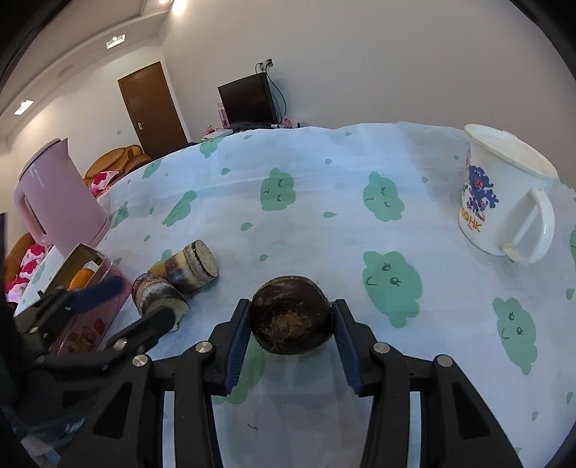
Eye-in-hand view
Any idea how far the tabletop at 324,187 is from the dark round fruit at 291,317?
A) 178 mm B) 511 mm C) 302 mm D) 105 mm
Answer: A
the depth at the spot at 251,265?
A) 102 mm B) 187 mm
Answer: B
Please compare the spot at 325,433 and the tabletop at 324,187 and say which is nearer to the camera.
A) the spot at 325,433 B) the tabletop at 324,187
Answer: A
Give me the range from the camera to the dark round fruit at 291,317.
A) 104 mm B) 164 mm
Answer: A
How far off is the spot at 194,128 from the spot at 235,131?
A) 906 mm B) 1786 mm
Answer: B
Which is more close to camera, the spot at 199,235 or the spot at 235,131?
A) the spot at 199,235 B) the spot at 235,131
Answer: A
